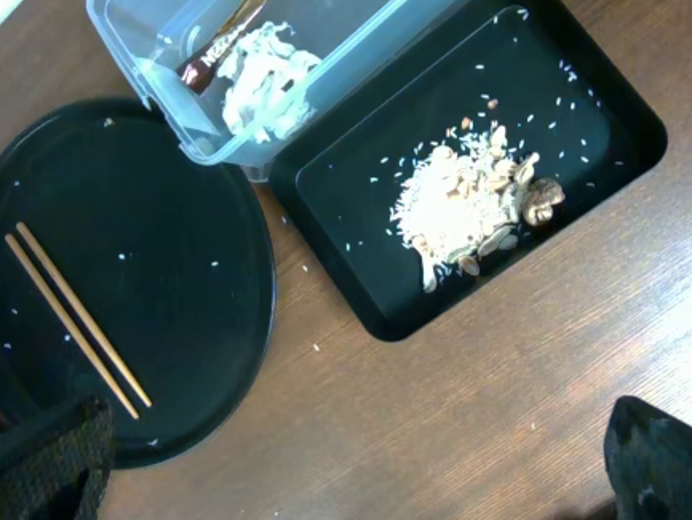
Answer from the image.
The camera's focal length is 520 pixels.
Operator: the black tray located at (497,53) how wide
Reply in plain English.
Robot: I'd estimate 7.7 inches.
